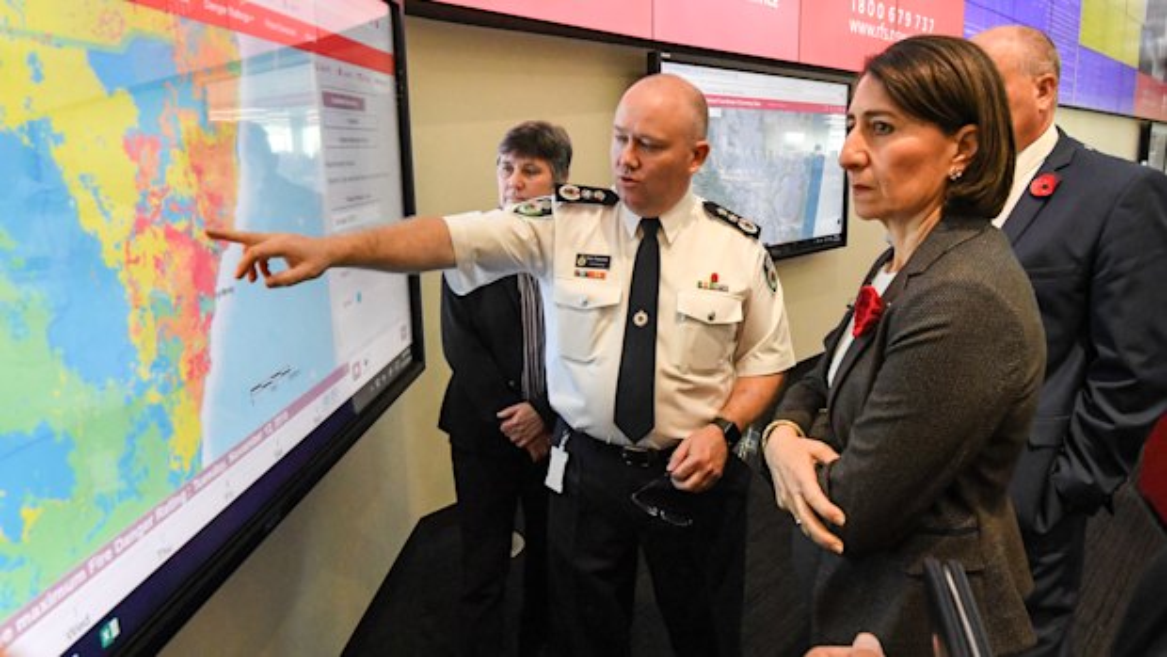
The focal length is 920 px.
Input: How far is the white uniform shirt from where the picture was taken? In m, please.
Output: Close to 1.59 m.
